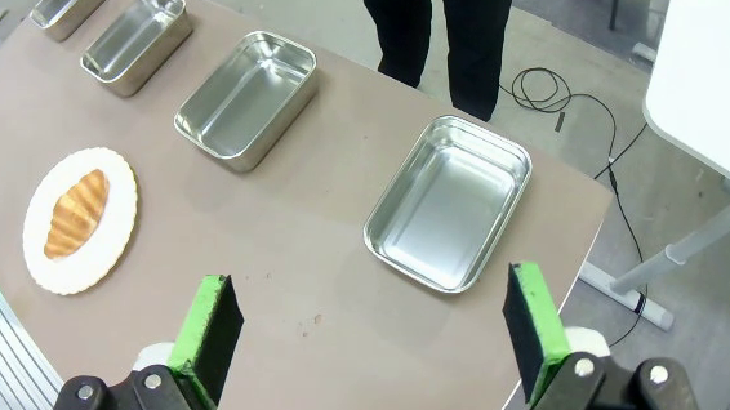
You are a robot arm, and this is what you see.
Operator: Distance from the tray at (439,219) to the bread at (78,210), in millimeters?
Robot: Approximately 474 millimeters.
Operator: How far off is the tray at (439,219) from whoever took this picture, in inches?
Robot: Approximately 20.7 inches.
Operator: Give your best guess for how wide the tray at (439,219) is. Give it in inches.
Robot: I'd put it at 5.2 inches.
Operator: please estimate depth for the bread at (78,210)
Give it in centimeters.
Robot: That's 55.4 centimeters.
